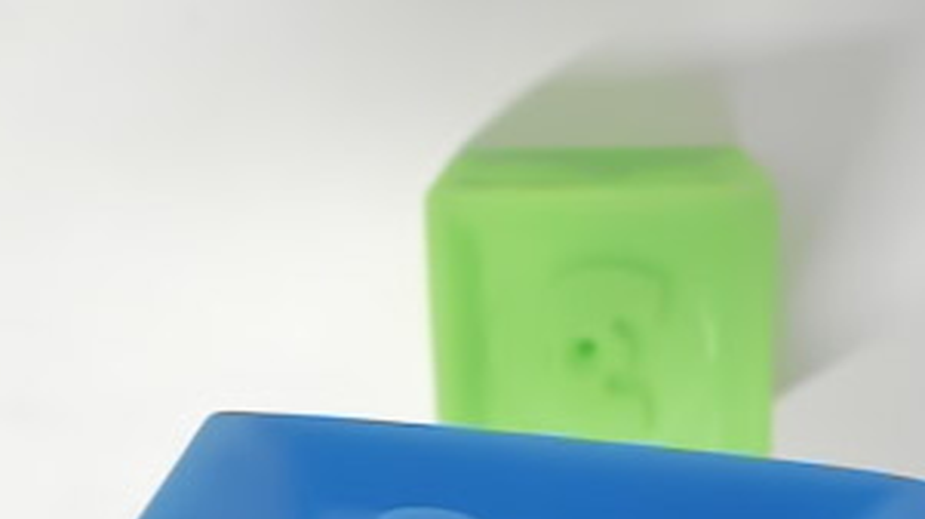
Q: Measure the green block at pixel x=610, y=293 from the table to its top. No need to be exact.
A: 5 cm
